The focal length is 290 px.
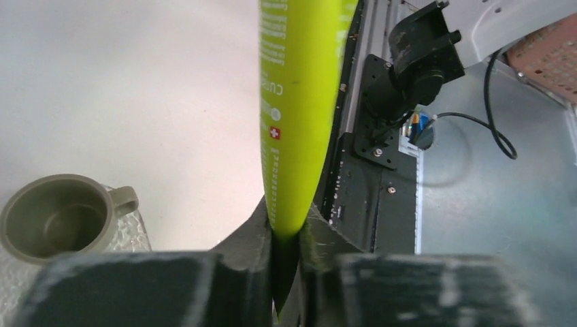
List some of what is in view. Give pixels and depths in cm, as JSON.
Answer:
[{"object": "tube", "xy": [299, 103], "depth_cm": 7.3}]

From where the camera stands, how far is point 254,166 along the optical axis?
34.0 centimetres

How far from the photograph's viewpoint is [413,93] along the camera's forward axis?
34.5cm

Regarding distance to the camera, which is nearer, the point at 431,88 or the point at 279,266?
the point at 279,266

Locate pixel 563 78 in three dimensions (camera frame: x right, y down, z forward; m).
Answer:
(0.575, -0.182, 0.610)

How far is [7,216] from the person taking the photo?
0.649 feet

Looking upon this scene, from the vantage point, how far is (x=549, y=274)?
0.43 metres

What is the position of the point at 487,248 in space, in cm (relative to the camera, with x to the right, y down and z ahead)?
(27.8, 11.8, 40.7)

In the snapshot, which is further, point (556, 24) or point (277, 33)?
point (556, 24)

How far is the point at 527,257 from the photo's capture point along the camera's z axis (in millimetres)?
427

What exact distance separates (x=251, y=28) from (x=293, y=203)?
1.305 ft

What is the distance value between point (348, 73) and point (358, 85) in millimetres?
37

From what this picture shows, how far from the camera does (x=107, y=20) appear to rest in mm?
350

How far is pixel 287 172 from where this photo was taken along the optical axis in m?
0.09

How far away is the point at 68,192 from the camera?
0.23 meters

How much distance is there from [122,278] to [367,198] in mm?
360

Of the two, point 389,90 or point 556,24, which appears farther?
point 556,24

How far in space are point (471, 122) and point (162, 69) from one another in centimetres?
50.5
